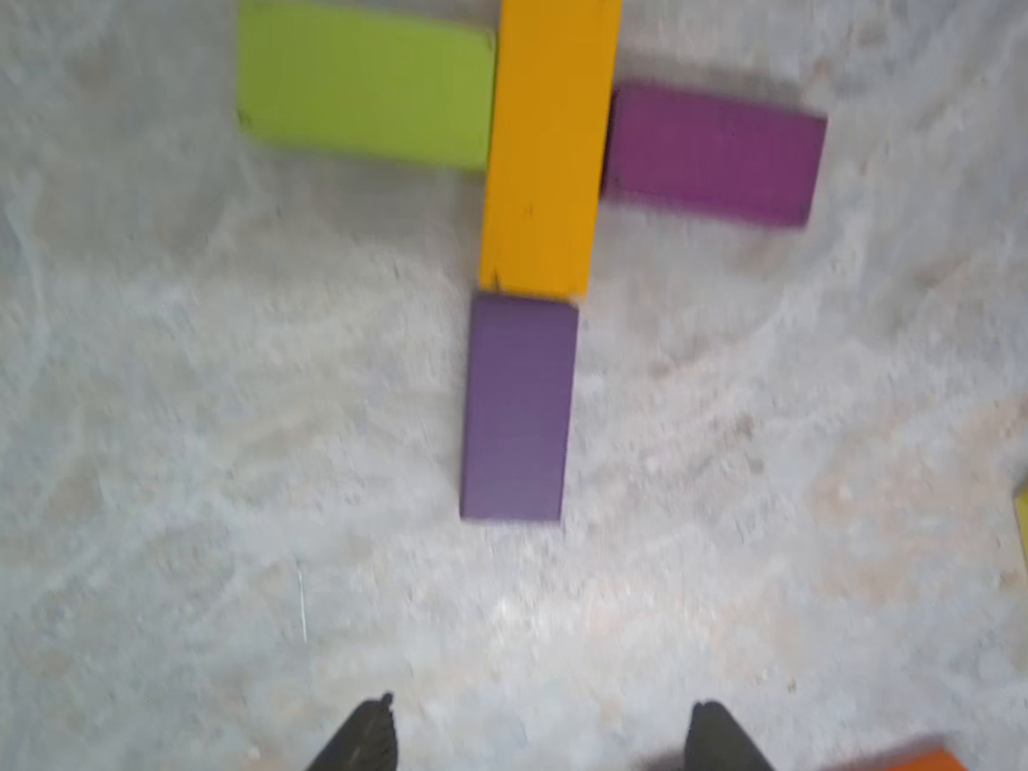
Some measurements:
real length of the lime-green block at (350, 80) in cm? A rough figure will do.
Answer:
6cm.
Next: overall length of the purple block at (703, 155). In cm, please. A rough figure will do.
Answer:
6cm.
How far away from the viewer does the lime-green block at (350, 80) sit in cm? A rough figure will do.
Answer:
14cm.
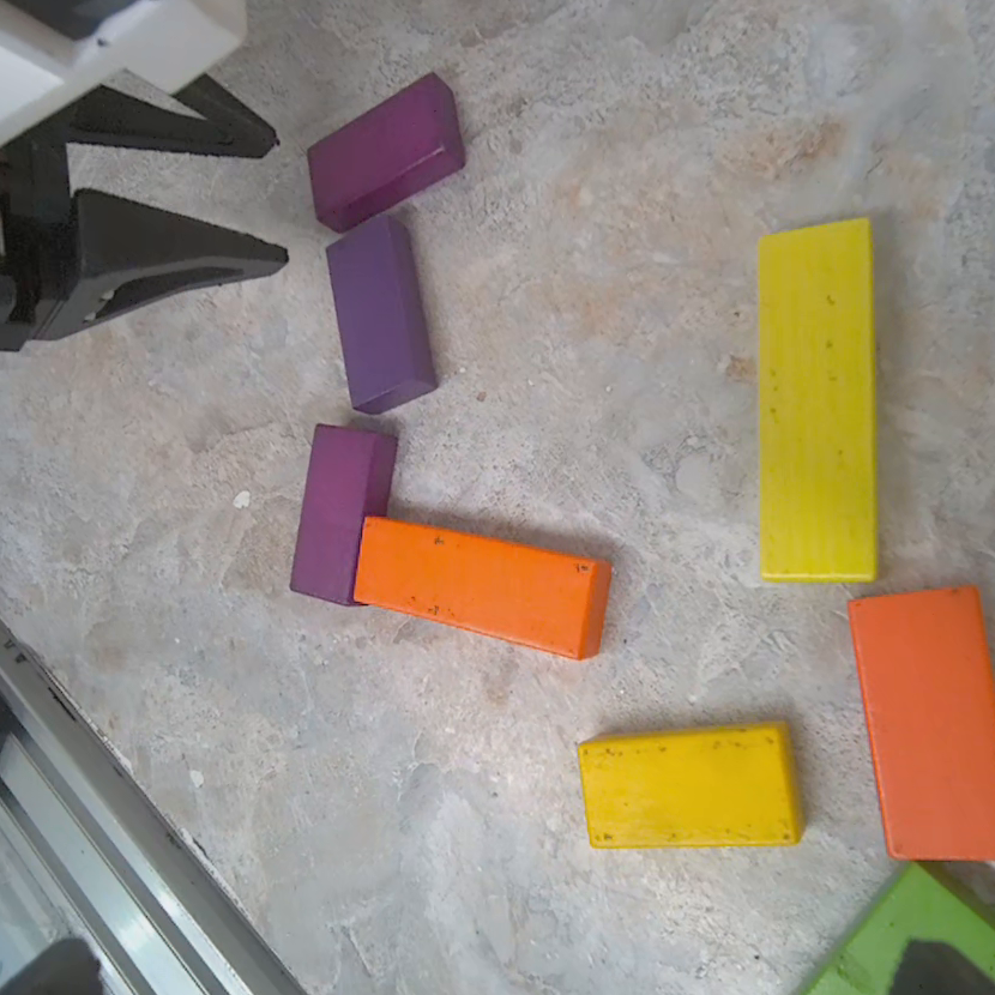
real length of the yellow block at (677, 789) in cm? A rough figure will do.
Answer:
6cm.
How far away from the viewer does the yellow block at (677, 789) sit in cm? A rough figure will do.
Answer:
23cm.
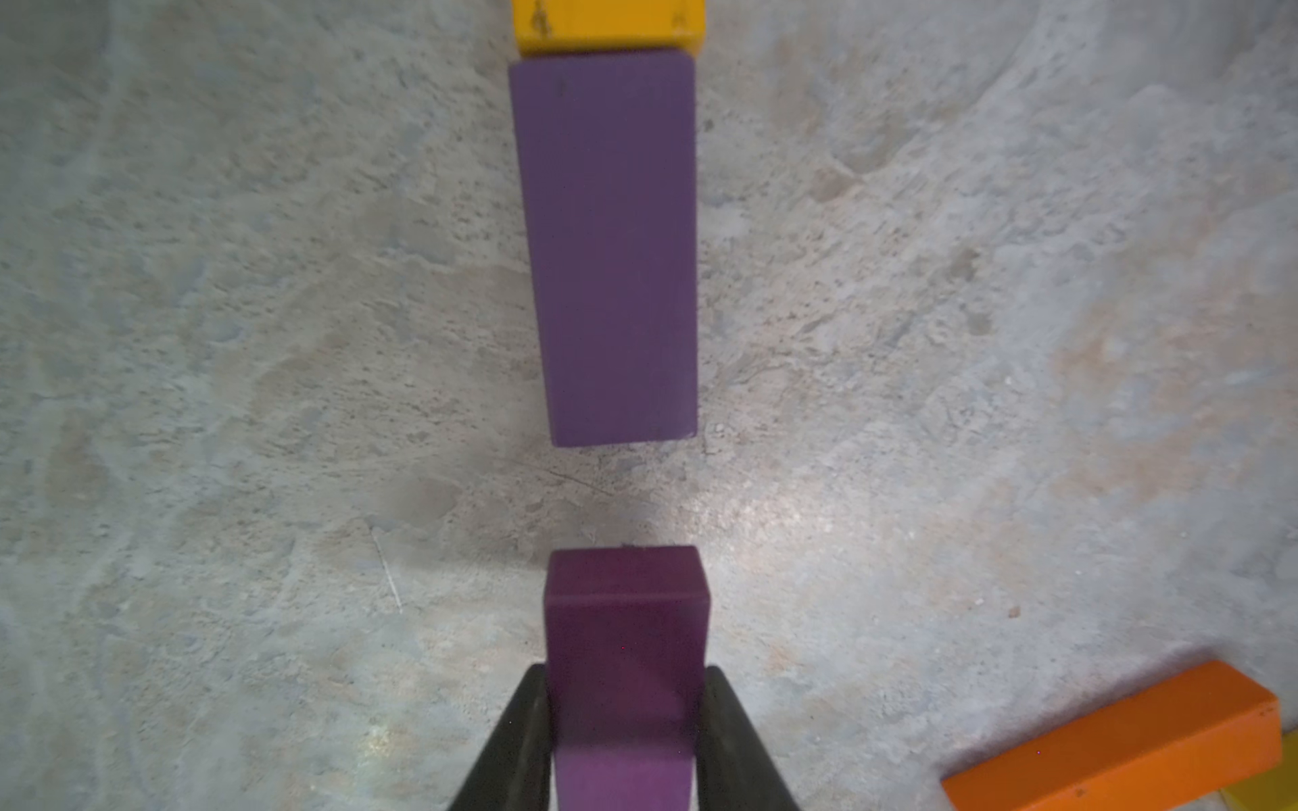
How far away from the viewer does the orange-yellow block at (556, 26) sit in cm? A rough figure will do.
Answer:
7cm.
